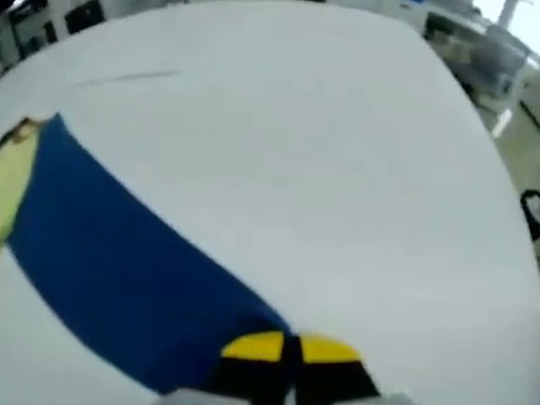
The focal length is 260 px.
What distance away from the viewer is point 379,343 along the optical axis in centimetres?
13.1

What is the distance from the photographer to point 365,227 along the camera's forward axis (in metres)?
0.179

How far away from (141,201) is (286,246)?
120 mm

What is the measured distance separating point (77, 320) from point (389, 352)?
8.17 inches

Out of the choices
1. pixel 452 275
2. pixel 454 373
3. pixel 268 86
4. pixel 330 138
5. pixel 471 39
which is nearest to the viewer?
pixel 454 373

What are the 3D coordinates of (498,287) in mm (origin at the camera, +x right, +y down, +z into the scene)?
(188, 70, 141)

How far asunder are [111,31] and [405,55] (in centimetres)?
89.7

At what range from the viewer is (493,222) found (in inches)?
7.00

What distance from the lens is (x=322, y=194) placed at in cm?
19.6

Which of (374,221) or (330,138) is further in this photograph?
(330,138)

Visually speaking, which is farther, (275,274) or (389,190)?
(389,190)

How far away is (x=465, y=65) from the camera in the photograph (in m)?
1.471

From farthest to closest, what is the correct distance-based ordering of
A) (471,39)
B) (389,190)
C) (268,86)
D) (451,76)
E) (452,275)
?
(471,39) → (451,76) → (268,86) → (389,190) → (452,275)

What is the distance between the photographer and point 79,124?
0.272 metres

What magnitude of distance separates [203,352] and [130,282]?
0.066 meters

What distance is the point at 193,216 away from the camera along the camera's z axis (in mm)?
186

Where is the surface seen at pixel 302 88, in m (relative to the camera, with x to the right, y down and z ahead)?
(0.038, -0.138, 0.289)

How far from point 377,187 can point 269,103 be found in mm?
148

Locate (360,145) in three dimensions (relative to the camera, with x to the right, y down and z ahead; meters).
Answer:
(0.085, -0.055, 0.230)

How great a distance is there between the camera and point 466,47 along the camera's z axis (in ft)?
4.828

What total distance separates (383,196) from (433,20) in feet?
9.044

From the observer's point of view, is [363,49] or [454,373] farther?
[363,49]

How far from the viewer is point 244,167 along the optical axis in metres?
0.213
